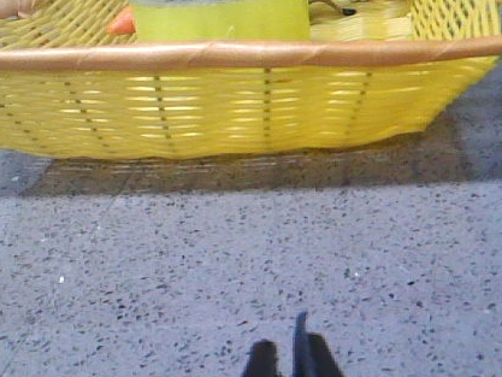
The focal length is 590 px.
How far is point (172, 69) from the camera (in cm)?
24.1
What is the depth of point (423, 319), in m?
0.20
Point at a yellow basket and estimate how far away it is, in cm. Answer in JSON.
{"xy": [200, 98], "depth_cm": 25.6}
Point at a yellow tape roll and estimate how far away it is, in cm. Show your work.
Position in the image: (223, 7)
Edge pixels: (131, 7), (308, 5)
Size in pixels = sqrt((308 - 131)^2 + (7 - 5)^2) = 177 px
True size ≈ 10.5 cm
Distance = focal length * true size / size in pixels = 590 * 10.5 / 177 = 35.0 cm
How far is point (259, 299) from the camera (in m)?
0.21
